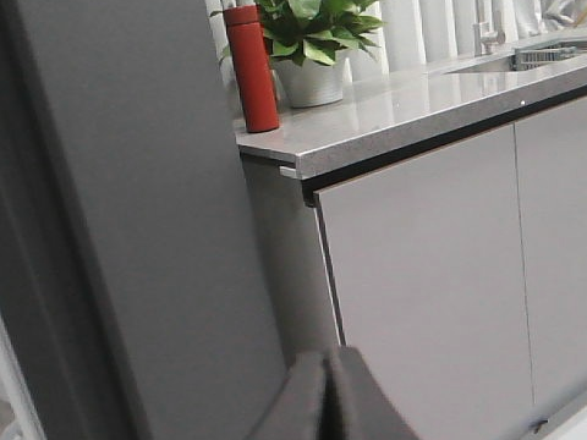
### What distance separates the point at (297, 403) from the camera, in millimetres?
90 mm

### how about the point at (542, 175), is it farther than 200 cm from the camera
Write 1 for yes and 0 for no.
0

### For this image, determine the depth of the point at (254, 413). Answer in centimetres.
78.5 cm

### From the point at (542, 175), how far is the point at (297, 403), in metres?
1.303 m

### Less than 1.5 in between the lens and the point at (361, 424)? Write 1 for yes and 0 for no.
0

